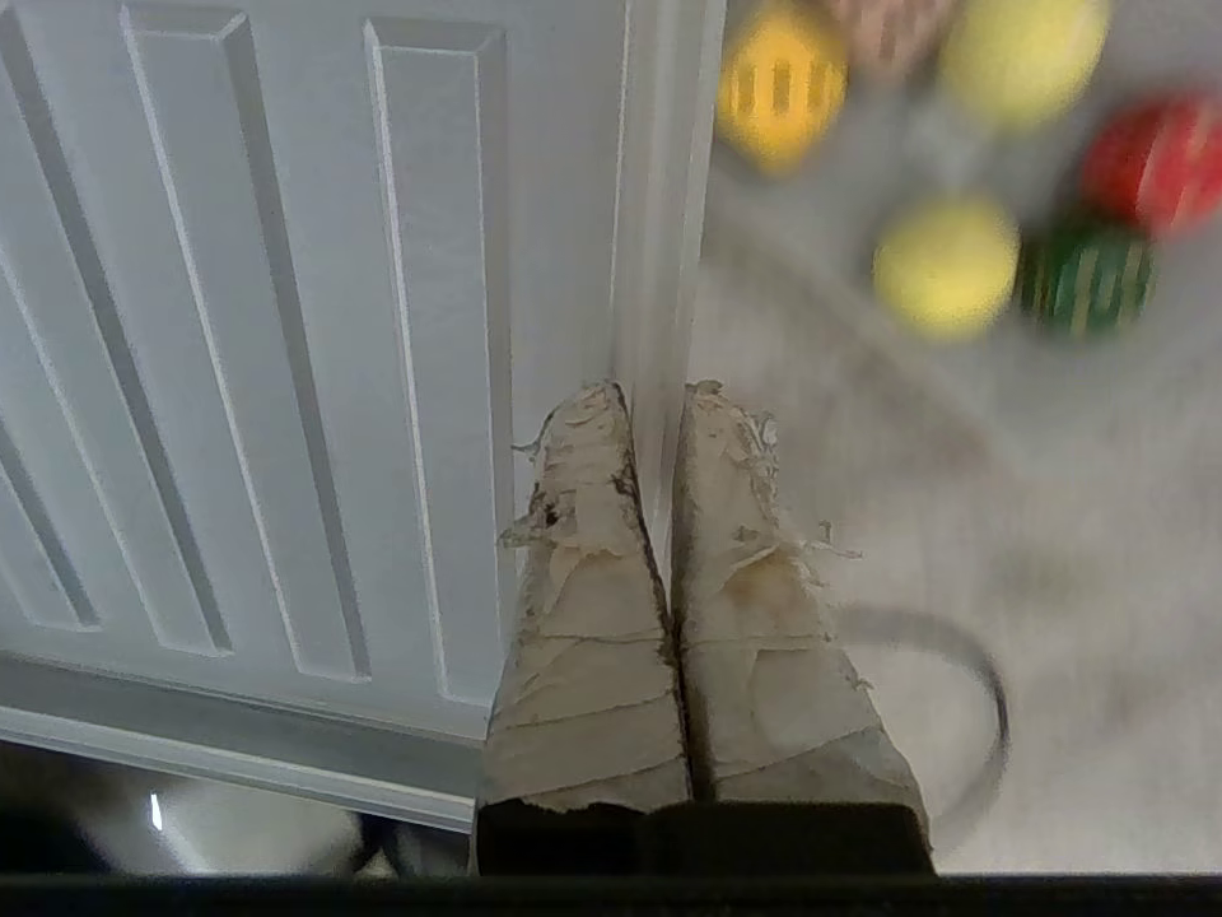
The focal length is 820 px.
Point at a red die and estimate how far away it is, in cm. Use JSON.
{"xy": [1166, 161], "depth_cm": 35.5}
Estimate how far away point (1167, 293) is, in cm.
40.8
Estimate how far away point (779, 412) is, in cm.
46.7
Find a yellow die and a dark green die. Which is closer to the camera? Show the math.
Yellow die: pixel (782, 87), depth ≈ 34.2 cm
Dark green die: pixel (1087, 278), depth ≈ 37.9 cm
Compare the depths: 34.2 < 37.9
Answer: yellow die
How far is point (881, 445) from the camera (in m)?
0.477
